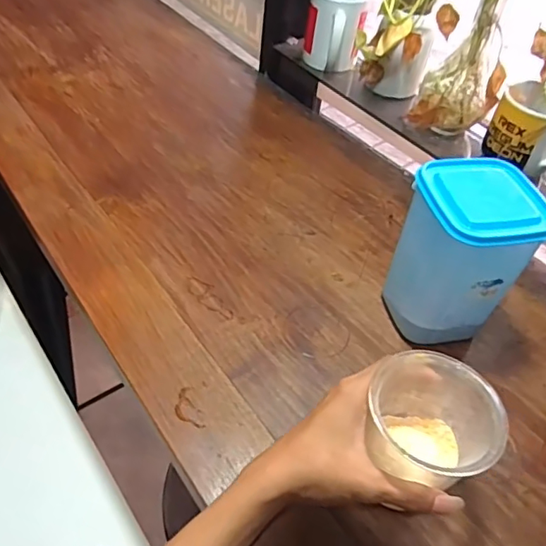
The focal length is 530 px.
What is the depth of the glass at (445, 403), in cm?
37.9
